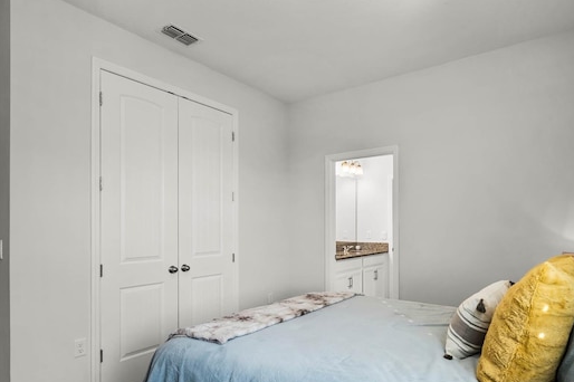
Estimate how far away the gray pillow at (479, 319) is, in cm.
153.3
